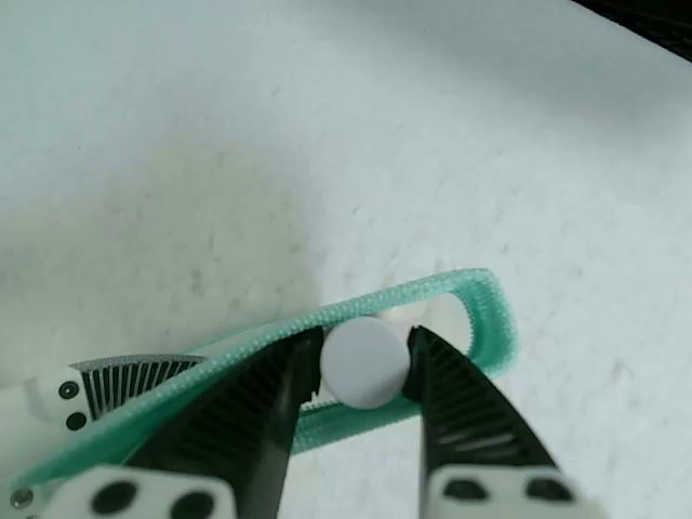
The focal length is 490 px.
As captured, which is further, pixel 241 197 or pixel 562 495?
pixel 241 197

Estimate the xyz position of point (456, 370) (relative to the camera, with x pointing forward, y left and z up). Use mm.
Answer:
(114, -23, -26)

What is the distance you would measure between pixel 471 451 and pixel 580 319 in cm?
27.6

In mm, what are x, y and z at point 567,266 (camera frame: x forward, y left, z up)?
(335, -144, -5)

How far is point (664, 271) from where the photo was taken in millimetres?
336

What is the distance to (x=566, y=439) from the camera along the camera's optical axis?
31.4 centimetres

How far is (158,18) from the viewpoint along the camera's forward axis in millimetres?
359

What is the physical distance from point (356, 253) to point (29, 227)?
0.219m

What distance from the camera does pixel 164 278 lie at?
324 millimetres

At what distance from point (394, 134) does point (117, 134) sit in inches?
7.62

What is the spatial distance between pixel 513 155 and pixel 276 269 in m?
0.185

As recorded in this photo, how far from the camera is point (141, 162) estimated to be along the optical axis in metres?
0.338

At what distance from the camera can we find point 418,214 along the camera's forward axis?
338 mm

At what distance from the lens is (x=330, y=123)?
0.348 meters

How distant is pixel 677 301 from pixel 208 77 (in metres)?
0.363

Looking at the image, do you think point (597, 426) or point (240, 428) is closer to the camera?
point (240, 428)

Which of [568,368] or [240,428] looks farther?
[568,368]

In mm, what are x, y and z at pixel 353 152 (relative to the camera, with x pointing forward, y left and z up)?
(344, 2, 76)

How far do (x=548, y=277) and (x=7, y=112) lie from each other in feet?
1.293

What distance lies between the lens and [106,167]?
0.337 m

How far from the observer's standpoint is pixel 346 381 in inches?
4.72
